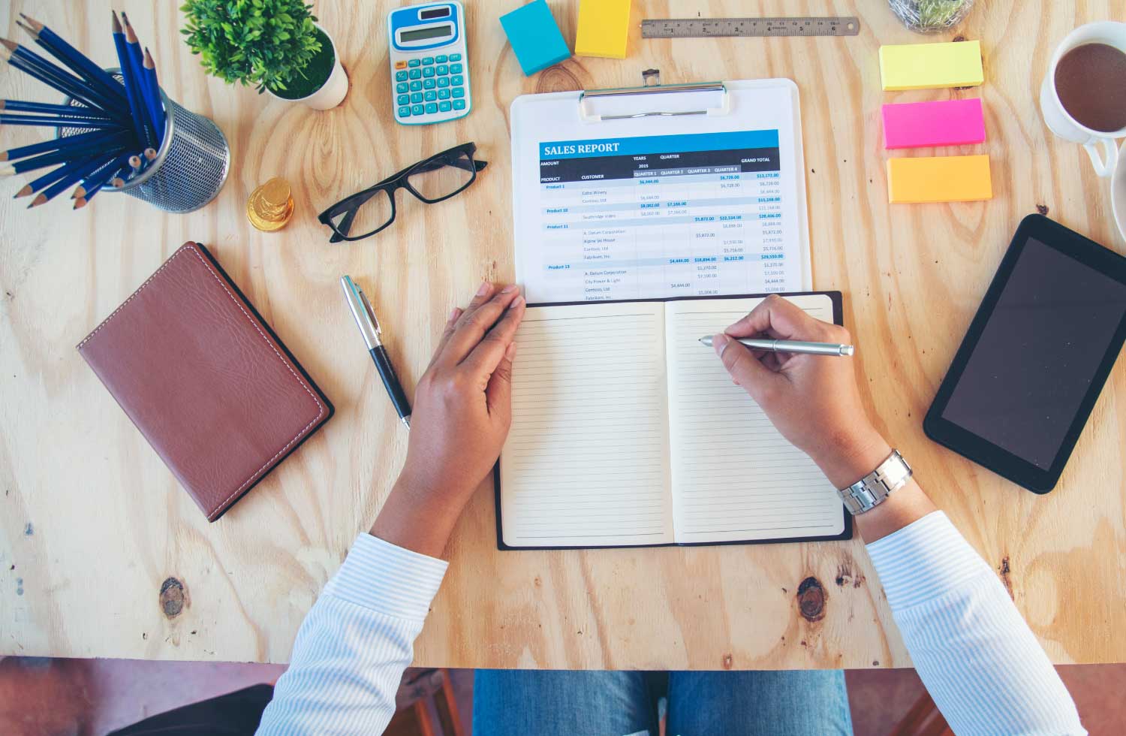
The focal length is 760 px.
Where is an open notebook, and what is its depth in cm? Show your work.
Position in the image: (648, 434)
Endpoints: (513, 404), (831, 485)
Span in the image = sqrt((831 - 513)^2 + (485 - 404)^2) = 328 px
True span: about 25.6 cm
Depth = focal length * true span / span in the image = 760 * 25.6 / 328 = 59.3 cm
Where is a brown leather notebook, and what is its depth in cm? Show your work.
Position in the image: (204, 379)
Endpoints: (141, 284), (267, 472)
Span in the image = sqrt((267 - 141)^2 + (472 - 284)^2) = 226 px
True span: about 18.0 cm
Depth = focal length * true span / span in the image = 760 * 18.0 / 226 = 60.5 cm
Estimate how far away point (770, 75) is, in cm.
62.1
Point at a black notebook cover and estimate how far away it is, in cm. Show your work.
Position in the image: (754, 541)
Endpoints: (497, 548), (841, 321)
Span in the image = sqrt((841 - 497)^2 + (548 - 321)^2) = 412 px
True span: about 32.3 cm
Depth = focal length * true span / span in the image = 760 * 32.3 / 412 = 59.6 cm
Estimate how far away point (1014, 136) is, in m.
0.60
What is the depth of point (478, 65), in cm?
63.8
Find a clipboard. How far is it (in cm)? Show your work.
Position in the image: (633, 133)
Endpoints: (513, 203), (804, 178)
Span in the image = sqrt((804 - 513)^2 + (203 - 178)^2) = 292 px
True span: about 23.7 cm
Depth = focal length * true span / span in the image = 760 * 23.7 / 292 = 61.7 cm
